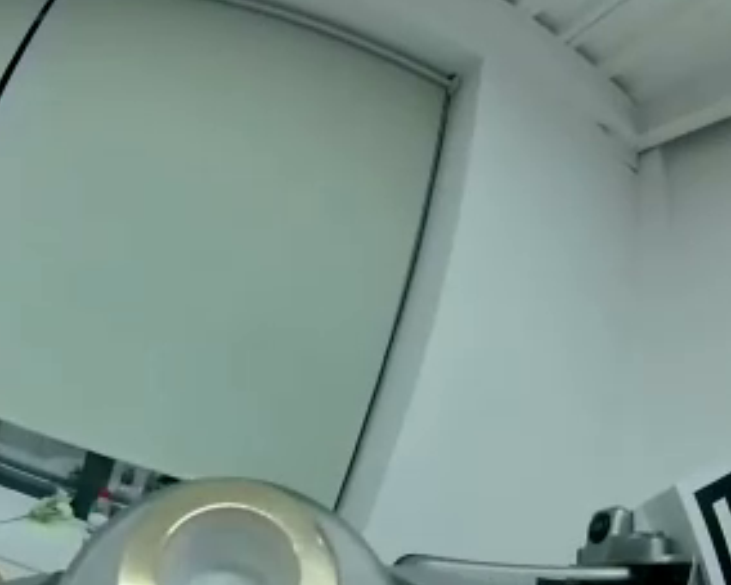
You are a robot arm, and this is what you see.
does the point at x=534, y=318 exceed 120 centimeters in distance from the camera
Yes

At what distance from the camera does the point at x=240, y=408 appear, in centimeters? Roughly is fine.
125 centimeters

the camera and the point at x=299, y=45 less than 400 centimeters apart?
Yes

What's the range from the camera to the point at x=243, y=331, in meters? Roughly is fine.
1.30 meters

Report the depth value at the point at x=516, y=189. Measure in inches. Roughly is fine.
63 inches

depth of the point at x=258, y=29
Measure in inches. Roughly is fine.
61 inches

